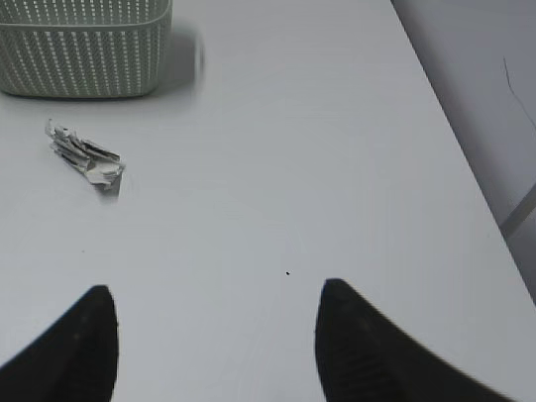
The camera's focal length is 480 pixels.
Give the horizontal offset in the image from the fingertips to the waste paper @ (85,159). (Unit: centimeters) Roughly is fine.
left: 11
which direction should the robot hand go, and how much, to face the basket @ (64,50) straight on
(Unit: centimeters) Roughly is fine.
left: 13, up: 3
Depth estimate for the waste paper, please. (Unit: centimeters) Roughly is fine. Just the number.
44
From the tips of the fingers, how far forward along the approach axis is the basket, in centimeters? Roughly is fine. Just the number.
37
